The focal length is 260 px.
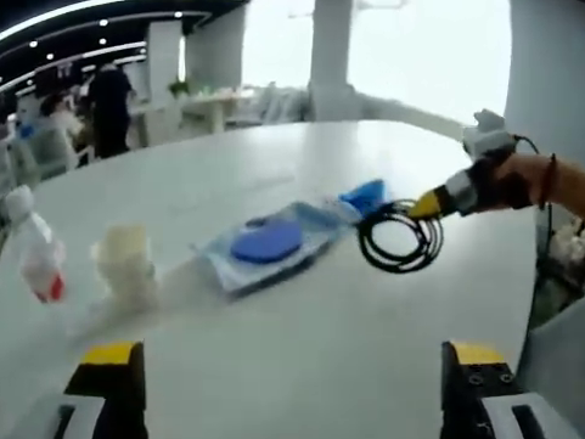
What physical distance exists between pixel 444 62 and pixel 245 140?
2088mm

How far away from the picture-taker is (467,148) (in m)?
0.288

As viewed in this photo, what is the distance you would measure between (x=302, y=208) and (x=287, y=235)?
0.237ft

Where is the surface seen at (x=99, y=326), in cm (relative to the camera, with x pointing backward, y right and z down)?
(-21.6, -22.4, 11.9)

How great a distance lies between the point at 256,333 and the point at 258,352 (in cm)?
2.2

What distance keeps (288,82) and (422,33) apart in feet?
6.828

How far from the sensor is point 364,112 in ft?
8.417

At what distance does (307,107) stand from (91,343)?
2.563 meters

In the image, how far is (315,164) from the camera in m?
0.705

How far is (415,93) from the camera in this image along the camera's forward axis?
6.851 ft

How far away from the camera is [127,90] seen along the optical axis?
189.9cm

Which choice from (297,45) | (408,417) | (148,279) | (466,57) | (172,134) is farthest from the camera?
(297,45)

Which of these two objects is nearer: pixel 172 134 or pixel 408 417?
pixel 408 417

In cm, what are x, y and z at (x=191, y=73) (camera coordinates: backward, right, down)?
(-516.1, -239.5, -354.9)

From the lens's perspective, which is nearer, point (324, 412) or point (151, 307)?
point (324, 412)

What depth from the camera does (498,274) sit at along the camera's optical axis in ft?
1.085

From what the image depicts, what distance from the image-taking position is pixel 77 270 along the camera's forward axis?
0.286m

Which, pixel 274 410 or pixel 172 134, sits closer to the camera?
pixel 274 410

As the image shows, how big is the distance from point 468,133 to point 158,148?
37.21 inches

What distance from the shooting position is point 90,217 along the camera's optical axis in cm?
41.9

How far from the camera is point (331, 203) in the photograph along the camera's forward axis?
0.474 m

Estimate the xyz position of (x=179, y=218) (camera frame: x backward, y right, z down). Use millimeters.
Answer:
(-428, -200, -4)

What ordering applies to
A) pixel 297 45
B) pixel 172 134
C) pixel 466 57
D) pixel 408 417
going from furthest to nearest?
pixel 297 45 → pixel 172 134 → pixel 466 57 → pixel 408 417
